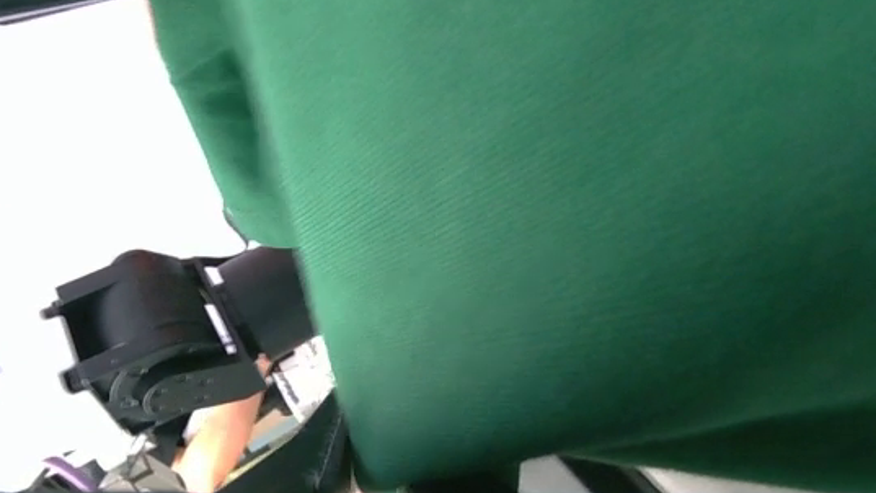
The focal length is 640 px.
Input: Tell the distance of the fingers tips to the green cloth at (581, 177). Reply in plain English.
Output: 9.3 cm, roughly.
